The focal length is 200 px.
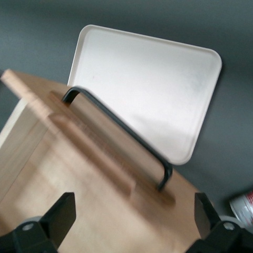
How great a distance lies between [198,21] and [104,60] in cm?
25.2

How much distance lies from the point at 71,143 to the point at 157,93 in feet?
1.104

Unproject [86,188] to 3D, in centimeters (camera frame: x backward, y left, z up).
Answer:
(-29.6, 5.7, -8.9)

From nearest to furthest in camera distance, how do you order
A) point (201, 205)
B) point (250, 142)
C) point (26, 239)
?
point (26, 239) → point (201, 205) → point (250, 142)

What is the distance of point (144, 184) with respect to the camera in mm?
200

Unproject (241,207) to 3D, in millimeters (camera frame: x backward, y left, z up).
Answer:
(-385, -231, -163)

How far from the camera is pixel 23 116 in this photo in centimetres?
25.4

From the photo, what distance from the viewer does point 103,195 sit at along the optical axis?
10.96 inches

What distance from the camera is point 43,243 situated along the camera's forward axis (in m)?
0.080

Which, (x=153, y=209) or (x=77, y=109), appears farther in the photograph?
(x=77, y=109)

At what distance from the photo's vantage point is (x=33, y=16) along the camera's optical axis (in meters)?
0.635

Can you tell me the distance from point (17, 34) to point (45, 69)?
0.526ft

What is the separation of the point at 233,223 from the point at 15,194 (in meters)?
0.372

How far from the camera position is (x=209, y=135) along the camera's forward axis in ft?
1.470

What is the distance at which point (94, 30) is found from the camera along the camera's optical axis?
55.4 cm

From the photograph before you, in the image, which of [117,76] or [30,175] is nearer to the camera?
[30,175]

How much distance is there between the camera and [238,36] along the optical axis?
0.415m

